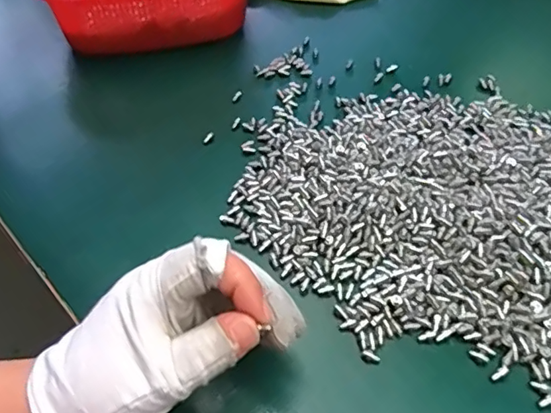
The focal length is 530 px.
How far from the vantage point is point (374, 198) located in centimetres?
35.1

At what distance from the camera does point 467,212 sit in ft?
1.127

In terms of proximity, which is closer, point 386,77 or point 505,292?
point 505,292

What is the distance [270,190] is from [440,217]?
0.366ft

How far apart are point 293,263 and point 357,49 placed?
231 mm

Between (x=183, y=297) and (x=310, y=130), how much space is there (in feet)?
0.656

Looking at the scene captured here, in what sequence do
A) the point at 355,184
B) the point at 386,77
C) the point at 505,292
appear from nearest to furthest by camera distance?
the point at 505,292
the point at 355,184
the point at 386,77

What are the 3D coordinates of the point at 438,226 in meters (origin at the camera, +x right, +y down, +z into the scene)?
(0.102, 0.012, 0.342)

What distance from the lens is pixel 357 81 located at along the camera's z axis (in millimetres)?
446

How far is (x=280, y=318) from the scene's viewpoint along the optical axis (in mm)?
246

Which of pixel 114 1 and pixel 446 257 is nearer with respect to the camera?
pixel 446 257

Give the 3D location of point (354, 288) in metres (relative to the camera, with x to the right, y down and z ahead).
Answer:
(0.047, 0.049, 0.324)

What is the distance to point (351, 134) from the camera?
39.9cm

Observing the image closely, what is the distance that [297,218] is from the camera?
1.140 ft

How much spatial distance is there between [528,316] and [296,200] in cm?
15.1

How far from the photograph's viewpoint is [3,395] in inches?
10.13

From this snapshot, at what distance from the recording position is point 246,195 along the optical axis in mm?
363

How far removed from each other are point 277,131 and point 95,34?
193 millimetres

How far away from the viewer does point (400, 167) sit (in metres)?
0.370

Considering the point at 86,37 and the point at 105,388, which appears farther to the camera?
the point at 86,37

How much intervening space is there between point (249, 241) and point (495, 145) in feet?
0.648

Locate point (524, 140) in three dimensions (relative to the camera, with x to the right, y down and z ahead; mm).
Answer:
(183, -49, 397)

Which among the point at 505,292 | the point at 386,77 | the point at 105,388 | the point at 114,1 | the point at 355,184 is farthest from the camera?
the point at 386,77
